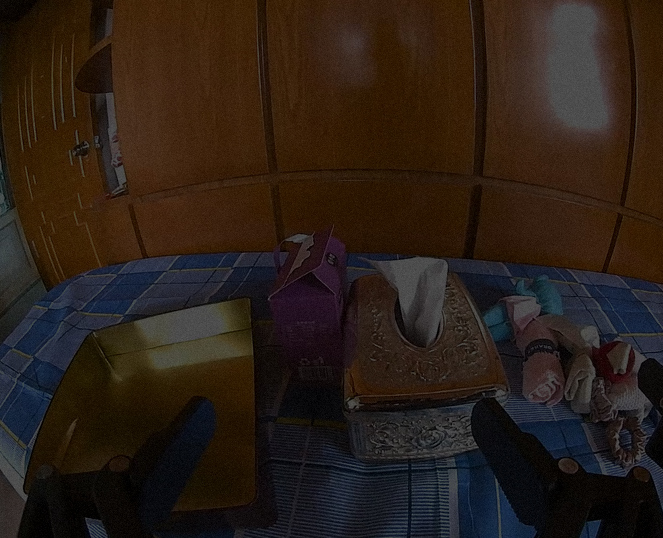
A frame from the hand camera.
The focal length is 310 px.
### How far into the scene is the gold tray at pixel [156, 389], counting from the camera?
Approximately 31.8 centimeters.

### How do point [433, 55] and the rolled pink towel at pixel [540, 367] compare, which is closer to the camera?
The rolled pink towel at pixel [540, 367], by the look of it.

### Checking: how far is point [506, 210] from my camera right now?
About 53.3 centimeters from the camera.

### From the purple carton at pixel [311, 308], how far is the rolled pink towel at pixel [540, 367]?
It's about 25.2 centimeters.

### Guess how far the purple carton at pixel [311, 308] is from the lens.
26.1 centimeters or so.

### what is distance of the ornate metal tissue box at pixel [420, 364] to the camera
19.7 centimeters from the camera.

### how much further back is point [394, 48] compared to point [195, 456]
About 34.4 centimeters further away.

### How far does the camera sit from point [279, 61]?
Maybe 46.3 centimeters.

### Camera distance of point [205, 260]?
Its depth is about 62.0 centimeters.

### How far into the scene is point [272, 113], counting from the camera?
51.4 centimeters, roughly.

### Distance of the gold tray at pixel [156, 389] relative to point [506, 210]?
Just about 66.2 centimeters.

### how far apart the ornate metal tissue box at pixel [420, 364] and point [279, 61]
Around 54.4 centimeters, point to point.

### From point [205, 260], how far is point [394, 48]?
55.8 centimeters or so.

